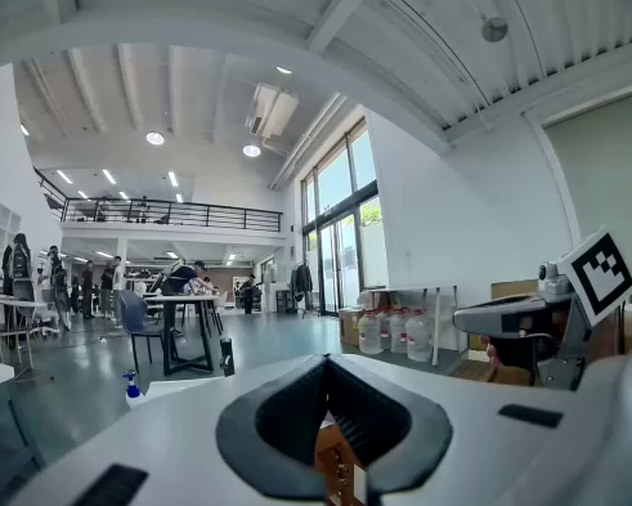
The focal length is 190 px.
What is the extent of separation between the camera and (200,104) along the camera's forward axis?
432.2cm

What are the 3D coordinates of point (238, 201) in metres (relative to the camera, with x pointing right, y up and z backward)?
(-2.667, 1.781, -6.367)

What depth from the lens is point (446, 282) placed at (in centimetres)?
206.8

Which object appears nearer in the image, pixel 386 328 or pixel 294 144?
pixel 386 328

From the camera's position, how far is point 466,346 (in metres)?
1.672

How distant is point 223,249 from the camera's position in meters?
6.251

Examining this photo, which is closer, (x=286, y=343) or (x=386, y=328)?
(x=386, y=328)

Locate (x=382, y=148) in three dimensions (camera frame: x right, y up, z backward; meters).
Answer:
(1.120, 1.771, -2.955)

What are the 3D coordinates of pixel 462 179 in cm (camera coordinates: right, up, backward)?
(171.4, 87.2, -187.0)

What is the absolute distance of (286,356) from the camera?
7.187 ft

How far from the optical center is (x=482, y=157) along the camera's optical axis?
64.38 inches

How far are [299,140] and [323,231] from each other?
2624 millimetres

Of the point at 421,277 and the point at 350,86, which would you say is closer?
the point at 350,86

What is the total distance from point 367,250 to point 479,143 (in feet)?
8.523

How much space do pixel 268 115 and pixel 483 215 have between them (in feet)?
16.667

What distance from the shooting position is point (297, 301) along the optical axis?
18.187ft

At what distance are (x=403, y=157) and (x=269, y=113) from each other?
12.021 ft

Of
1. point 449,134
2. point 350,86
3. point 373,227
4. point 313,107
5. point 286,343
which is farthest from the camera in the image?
point 313,107

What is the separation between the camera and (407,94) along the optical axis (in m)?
1.539

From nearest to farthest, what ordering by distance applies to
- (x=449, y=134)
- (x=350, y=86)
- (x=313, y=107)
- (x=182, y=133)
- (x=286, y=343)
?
(x=350, y=86)
(x=449, y=134)
(x=286, y=343)
(x=313, y=107)
(x=182, y=133)

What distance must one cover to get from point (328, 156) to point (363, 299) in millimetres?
3982

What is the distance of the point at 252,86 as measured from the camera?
390.7cm

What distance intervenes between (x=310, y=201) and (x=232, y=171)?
3.122 meters
